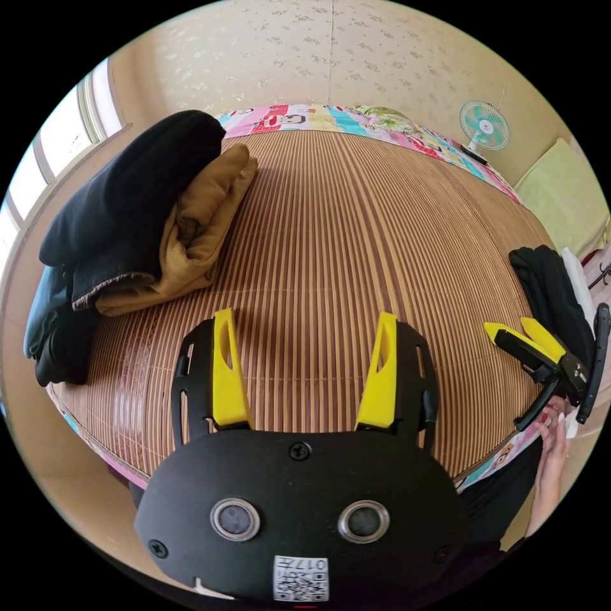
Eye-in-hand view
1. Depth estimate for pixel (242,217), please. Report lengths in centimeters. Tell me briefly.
From the viewpoint of this photo, pixel (242,217) is 22.4 centimeters away.
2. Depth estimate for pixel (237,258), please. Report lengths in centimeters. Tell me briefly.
From the viewpoint of this photo, pixel (237,258) is 19.7 centimeters away.
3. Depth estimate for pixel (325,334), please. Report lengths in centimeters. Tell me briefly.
From the viewpoint of this photo, pixel (325,334) is 16.1 centimeters away.
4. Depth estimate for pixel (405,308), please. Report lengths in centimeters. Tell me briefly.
From the viewpoint of this photo, pixel (405,308) is 17.1 centimeters away.
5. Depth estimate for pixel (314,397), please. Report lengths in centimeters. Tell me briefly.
From the viewpoint of this photo, pixel (314,397) is 14.0 centimeters away.
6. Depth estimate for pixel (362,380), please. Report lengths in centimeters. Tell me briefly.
From the viewpoint of this photo, pixel (362,380) is 14.5 centimeters away.
